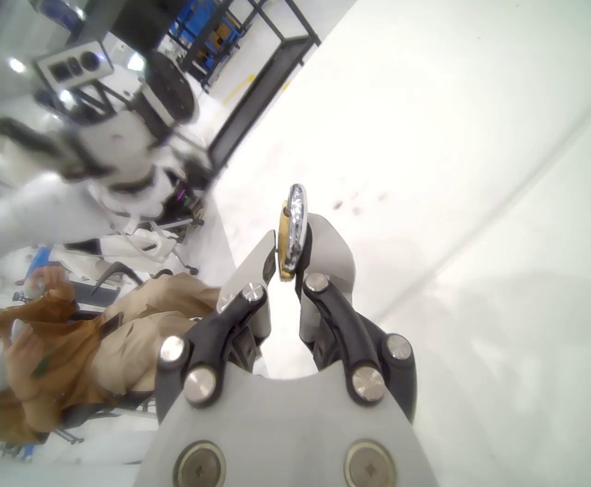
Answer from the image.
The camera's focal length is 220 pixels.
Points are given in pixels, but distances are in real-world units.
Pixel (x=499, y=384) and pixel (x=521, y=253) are 8 centimetres apart.
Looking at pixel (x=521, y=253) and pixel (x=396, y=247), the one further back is pixel (x=396, y=247).
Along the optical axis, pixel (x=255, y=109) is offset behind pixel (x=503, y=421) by 88 centimetres.
